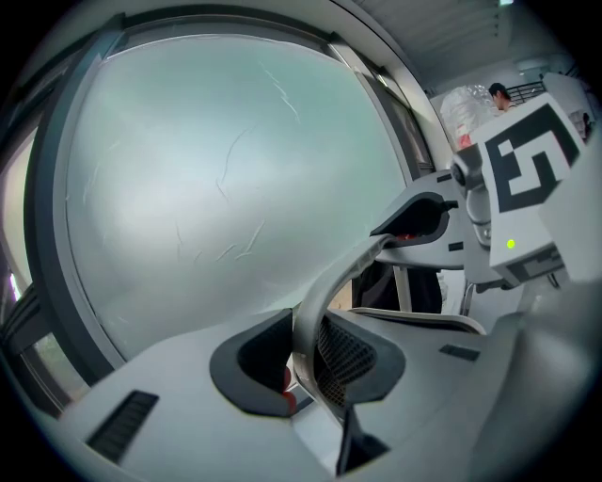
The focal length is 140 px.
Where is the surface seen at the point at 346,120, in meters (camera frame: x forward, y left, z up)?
(0.564, -0.222, 0.585)

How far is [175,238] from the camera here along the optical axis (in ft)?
0.862

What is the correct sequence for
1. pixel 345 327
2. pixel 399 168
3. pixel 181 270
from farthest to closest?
1. pixel 399 168
2. pixel 181 270
3. pixel 345 327

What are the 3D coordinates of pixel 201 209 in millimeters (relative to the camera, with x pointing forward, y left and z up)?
(292, 236, 71)

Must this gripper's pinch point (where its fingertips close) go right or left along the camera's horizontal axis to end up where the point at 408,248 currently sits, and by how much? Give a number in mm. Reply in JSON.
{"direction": "right", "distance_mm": 93}

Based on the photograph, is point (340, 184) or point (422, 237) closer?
point (422, 237)

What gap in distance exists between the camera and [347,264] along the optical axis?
4.44 inches

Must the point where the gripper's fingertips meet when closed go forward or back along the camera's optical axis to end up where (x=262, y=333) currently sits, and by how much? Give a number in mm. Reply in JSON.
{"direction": "back", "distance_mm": 43}

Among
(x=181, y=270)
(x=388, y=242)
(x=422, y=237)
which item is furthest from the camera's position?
(x=181, y=270)

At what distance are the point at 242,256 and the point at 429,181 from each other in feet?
1.225

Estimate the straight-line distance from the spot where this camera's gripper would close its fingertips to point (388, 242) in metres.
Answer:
0.106

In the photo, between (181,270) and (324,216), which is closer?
(181,270)

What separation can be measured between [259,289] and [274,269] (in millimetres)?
66

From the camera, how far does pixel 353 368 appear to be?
0.061 meters

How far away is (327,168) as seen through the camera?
1.590 ft

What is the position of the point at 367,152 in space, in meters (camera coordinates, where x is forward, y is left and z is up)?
(0.628, -0.339, 0.452)

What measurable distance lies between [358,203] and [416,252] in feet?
1.664

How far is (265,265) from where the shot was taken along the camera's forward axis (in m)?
0.367

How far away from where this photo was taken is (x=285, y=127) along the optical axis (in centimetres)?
40.2

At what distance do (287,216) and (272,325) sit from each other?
34.7 centimetres

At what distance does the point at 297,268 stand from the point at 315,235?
118mm

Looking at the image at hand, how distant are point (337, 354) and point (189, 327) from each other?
1.259ft

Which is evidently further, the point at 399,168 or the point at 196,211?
the point at 399,168

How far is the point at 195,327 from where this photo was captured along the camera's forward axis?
0.893ft

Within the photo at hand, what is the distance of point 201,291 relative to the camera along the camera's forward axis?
288 mm

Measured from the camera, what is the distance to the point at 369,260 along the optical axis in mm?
125

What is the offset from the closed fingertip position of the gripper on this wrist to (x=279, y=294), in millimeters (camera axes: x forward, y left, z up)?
(274, 69, -101)
